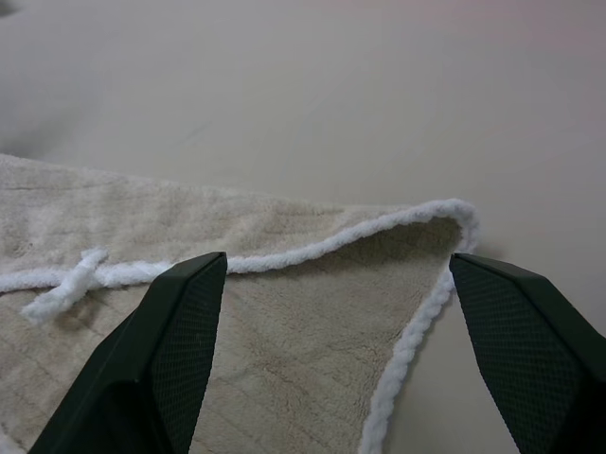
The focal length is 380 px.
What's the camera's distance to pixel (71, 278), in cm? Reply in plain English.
Estimated at 17.2cm.
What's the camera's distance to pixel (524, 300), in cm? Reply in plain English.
Estimated at 7.0cm.
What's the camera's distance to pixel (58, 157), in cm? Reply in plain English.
Estimated at 25.0cm.
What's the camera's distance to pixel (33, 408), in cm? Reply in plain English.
Estimated at 14.5cm.
